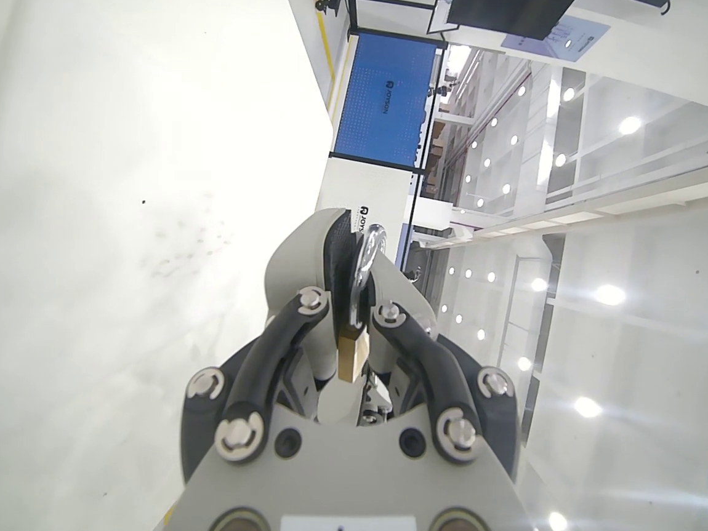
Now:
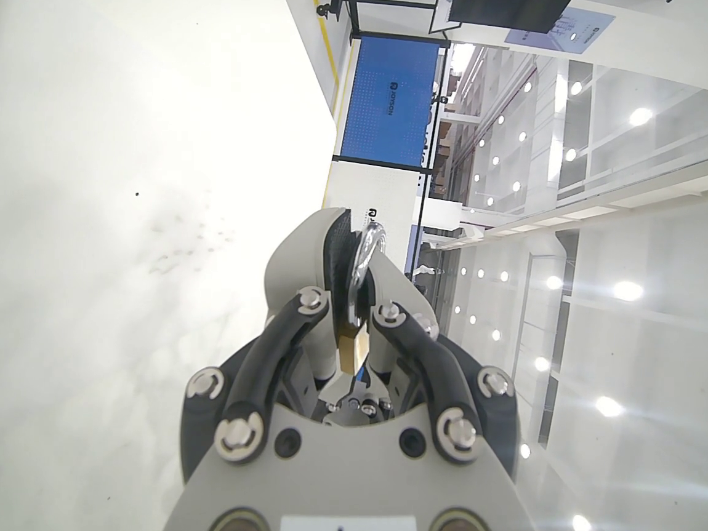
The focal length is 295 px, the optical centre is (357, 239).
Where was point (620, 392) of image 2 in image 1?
[599, 393]
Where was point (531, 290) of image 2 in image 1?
[517, 292]
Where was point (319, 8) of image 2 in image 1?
[318, 3]
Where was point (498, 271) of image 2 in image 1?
[485, 271]
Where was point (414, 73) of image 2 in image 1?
[411, 73]
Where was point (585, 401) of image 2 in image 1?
[565, 401]
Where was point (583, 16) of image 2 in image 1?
[579, 25]
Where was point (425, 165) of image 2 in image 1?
[418, 165]
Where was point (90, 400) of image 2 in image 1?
[90, 403]
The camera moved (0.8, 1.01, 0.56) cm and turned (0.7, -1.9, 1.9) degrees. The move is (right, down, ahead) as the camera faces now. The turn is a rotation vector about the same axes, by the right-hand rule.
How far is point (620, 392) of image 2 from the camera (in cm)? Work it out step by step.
Same point in image 1: (599, 393)
Lens distortion: too large to triangulate
Depth ≈ 431.4 cm
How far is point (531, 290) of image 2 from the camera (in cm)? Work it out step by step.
Same point in image 1: (517, 292)
Lens distortion: small
Corrected for the turn = (517, 292) rotated by (-0.7, 1.9, -1.9) degrees = (532, 291)
Parallax in x = 532 - 531 = 1 px, too small to triangulate
Depth ≈ 572.2 cm
